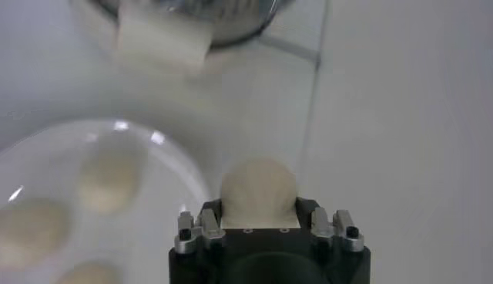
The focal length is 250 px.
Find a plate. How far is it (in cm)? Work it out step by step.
Position in the image: (125, 238)
Opposite edges: (104, 120), (104, 261)
Apparent size = 261 - 120 = 141 px
Actual size: about 20.1 cm
Distance = focal length * actual size / apparent size = 250 * 20.1 / 141 = 35.6 cm
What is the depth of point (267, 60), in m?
0.509
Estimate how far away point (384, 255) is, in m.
0.610
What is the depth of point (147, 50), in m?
0.235
